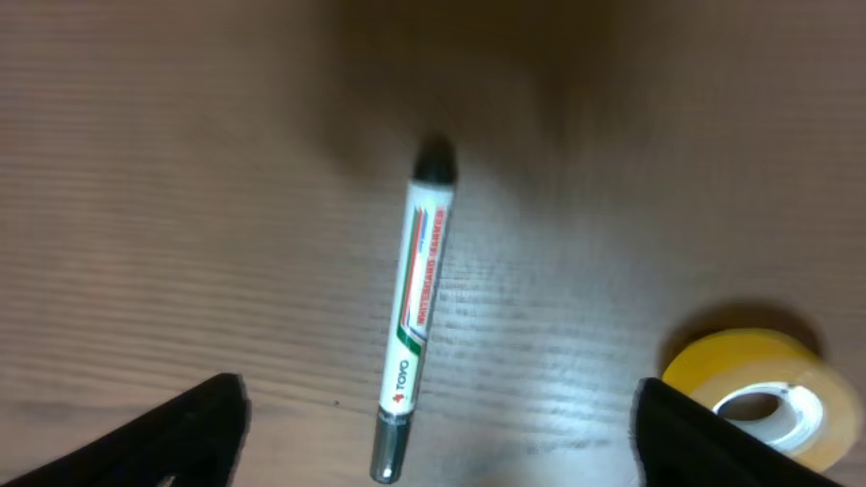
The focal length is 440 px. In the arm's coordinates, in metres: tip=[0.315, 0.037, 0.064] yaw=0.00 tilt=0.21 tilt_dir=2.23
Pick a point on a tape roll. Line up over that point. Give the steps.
Tape roll: at (740, 363)
Where the gripper would land: (459, 277)
Gap right in the image ≈ 0.096 m
Gap up in the image ≈ -0.019 m
Image right, in the arm's axes = (cos(yaw), sin(yaw)) = (cos(0.00), sin(0.00)) = (1.000, 0.000)
Image up, in the arm's axes = (-sin(yaw), cos(yaw)) = (0.000, 1.000)
Move = gap right × image right + gap up × image up = 0.096 × (1.000, 0.000) + (-0.019) × (0.000, 1.000) = (0.096, -0.019) m
Target = tip + move = (0.315, 0.037) + (0.096, -0.019) = (0.411, 0.018) m
Distance to move = √(0.096² + (-0.019)²) = 0.098 m
Already lined up (within 0.02 m)? 0.098 ≥ 0.02, so no
